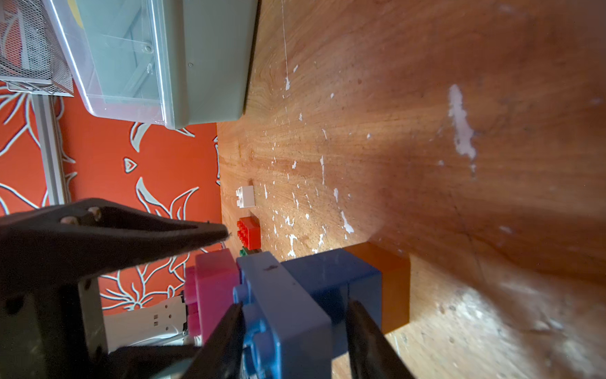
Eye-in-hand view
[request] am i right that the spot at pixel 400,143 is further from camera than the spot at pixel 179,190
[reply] no
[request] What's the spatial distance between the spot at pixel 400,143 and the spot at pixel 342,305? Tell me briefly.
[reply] Somewhere around 7.7 cm.
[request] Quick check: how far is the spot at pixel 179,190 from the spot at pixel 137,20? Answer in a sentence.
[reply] It comes to 57.4 cm.
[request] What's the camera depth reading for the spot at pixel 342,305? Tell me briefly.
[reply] Depth: 10.1 cm.
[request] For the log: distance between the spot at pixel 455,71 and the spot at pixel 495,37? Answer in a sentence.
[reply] It's about 1.4 cm.
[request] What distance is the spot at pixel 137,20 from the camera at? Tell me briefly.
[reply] Roughly 24.7 cm from the viewpoint.
